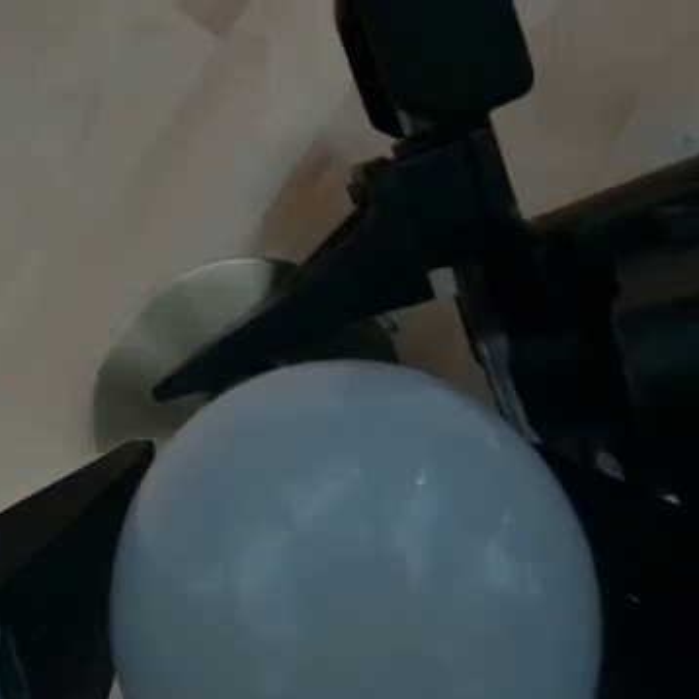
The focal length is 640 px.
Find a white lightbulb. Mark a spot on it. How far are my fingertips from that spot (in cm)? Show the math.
Where the fingertips would meet: at (332, 462), depth: about 10.9 cm
White lightbulb: at (354, 565), depth: about 6.5 cm
Ahead = object depth - fingertip depth = 6.5 - 10.9 = -4.4 cm
Right of the fingertips: about -0.2 cm
Down from the fingertips: about 0.3 cm
Total distance = sqrt(ahead^2 + right^2 + down^2) = sqrt((-4.4)^2 + (-0.2)^2 + 0.3^2) = 4.4 cm
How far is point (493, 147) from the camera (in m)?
0.128
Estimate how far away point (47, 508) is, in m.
0.077
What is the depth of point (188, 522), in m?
0.070
